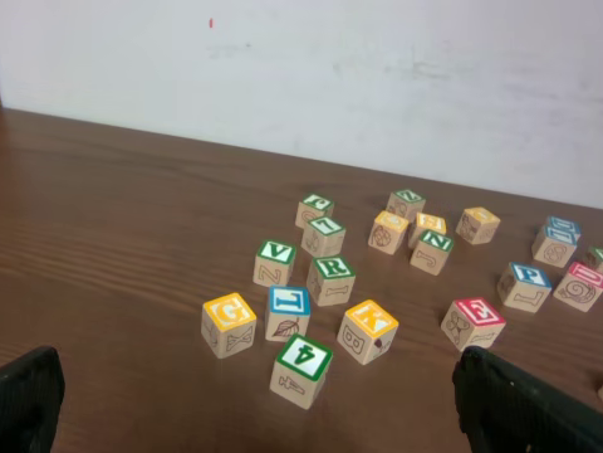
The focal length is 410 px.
Query: Looking at the picture, what's the actual width of the block located at <304, 357>?
Options: 23.2 centimetres | 3.3 centimetres | 6.3 centimetres | 12.1 centimetres
Result: 3.3 centimetres
Query: What depth would a depth sensor at the camera report for the block located at <304, 357>?
Options: 13.1 centimetres | 27.0 centimetres
Result: 27.0 centimetres
